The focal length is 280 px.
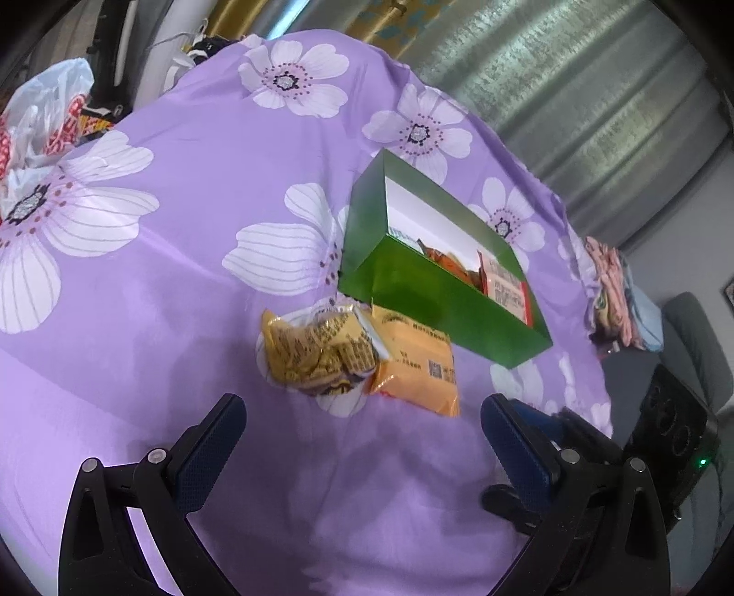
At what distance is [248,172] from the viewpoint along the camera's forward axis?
0.777 ft

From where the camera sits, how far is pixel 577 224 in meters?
1.028

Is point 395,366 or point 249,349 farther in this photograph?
point 395,366

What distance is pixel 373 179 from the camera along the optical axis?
26.8cm

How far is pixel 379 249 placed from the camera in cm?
19.6

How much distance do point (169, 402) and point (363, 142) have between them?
556mm

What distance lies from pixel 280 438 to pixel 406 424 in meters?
0.096

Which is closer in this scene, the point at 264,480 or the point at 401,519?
the point at 264,480

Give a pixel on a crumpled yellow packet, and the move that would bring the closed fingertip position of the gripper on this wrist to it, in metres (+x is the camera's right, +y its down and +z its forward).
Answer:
(317, 355), offset (-0.024, -0.013, 0.009)

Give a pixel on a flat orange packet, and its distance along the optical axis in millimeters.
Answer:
[418,374], 192 millimeters

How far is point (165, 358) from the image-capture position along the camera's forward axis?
0.393 ft

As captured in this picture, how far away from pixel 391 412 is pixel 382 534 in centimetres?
8.8

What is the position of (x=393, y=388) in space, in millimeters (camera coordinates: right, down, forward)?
(20, 51, 188)

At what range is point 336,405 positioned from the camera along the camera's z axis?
17.1cm

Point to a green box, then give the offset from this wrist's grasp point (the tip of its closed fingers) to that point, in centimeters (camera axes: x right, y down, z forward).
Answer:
(413,294), offset (4.1, -5.1, 10.1)

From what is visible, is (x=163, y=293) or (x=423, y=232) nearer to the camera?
(x=163, y=293)

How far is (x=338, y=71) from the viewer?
397 mm

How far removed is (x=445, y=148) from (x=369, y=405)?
21.22 inches

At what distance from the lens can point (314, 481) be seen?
0.437 ft

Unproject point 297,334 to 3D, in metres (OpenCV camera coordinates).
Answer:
(-0.034, 0.011, 0.143)
